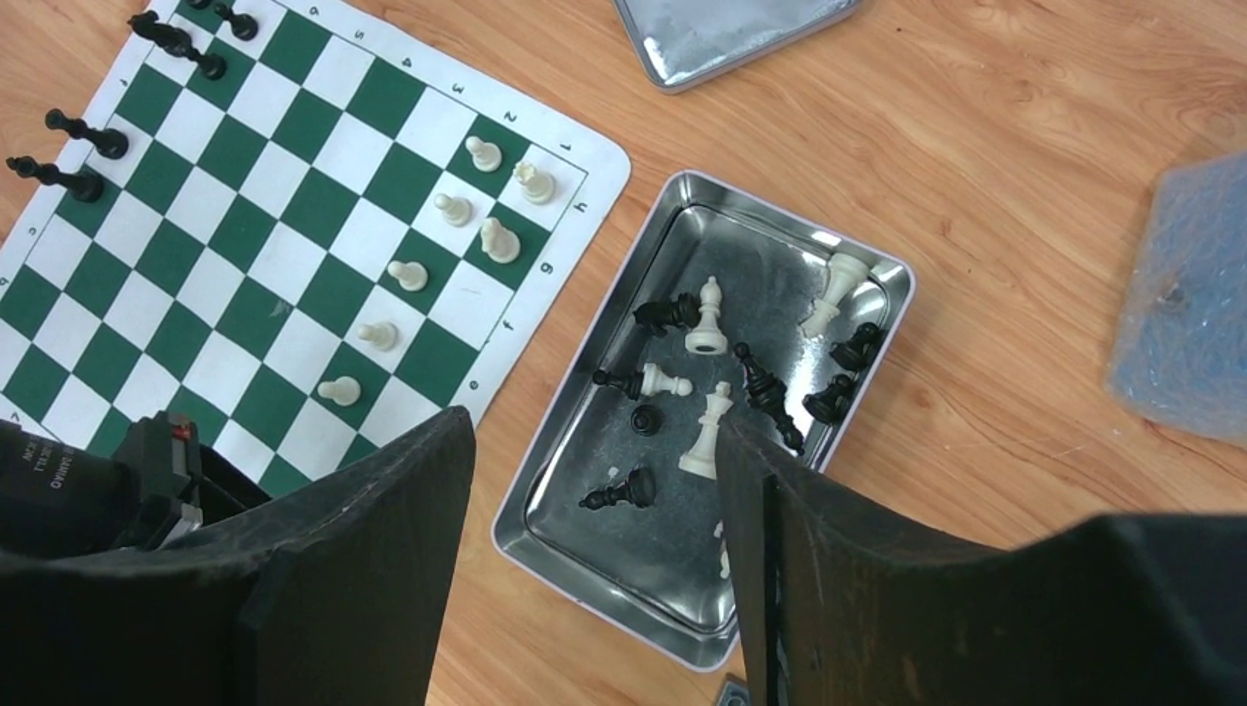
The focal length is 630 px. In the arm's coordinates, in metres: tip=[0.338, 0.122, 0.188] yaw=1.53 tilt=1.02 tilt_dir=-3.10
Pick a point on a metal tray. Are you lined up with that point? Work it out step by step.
Metal tray: pixel (625, 558)
Spot straight below the gripper: (657, 430)
Offset right in the image ≈ -0.016 m
Offset up in the image ≈ -0.063 m
Image right, in the arm's axes = (cos(yaw), sin(yaw)) = (cos(1.53), sin(1.53)) = (0.041, 0.999)
Image up, in the arm's axes = (-sin(yaw), cos(yaw)) = (-0.999, 0.041)
Move = offset right · image right + offset up · image up = -0.016 · (0.041, 0.999) + (-0.063) · (-0.999, 0.041) = (0.062, -0.019) m
Target = tip + move = (0.338, 0.122) + (0.062, -0.019) = (0.400, 0.103) m
Distance to move = √(0.062² + (-0.019)²) = 0.065 m
Lined up (within 0.02 m)? 0.065 ≥ 0.02, so no
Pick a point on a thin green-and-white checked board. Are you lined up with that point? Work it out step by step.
Thin green-and-white checked board: pixel (193, 287)
Spot straight below the gripper: (657, 430)
Offset right in the image ≈ -0.277 m
Offset up in the image ≈ 0.087 m
Image right, in the arm's axes = (cos(yaw), sin(yaw)) = (cos(1.53), sin(1.53)) = (0.041, 0.999)
Image up, in the arm's axes = (-sin(yaw), cos(yaw)) = (-0.999, 0.041)
Move = offset right · image right + offset up · image up = -0.277 · (0.041, 0.999) + 0.087 · (-0.999, 0.041) = (-0.098, -0.273) m
Target = tip + move = (0.338, 0.122) + (-0.098, -0.273) = (0.240, -0.151) m
Distance to move = √((-0.098)² + (-0.273)²) = 0.290 m
Lined up (within 0.02 m)? 0.290 ≥ 0.02, so no
